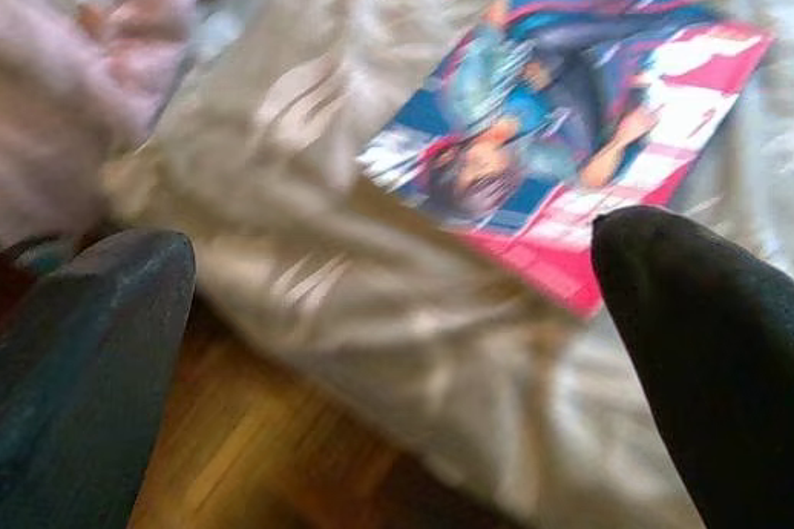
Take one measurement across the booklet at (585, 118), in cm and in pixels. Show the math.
Actual span ≈ 15.3 cm
Opposite edges: (463, 37), (679, 180)
Span in pixels = √((679 − 463)² + (180 − 37)²) = 259 px
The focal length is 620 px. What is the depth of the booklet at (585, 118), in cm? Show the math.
Depth = focal length × actual span ÷ span in pixels = 620 × 15.3 ÷ 259 = 36.6 cm
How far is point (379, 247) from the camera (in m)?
0.352
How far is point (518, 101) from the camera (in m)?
0.363
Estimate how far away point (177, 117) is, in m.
0.395
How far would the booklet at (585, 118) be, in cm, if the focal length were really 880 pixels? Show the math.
Depth = focal length × actual span ÷ span in pixels = 880 × 15.3 ÷ 259 = 52.0 cm
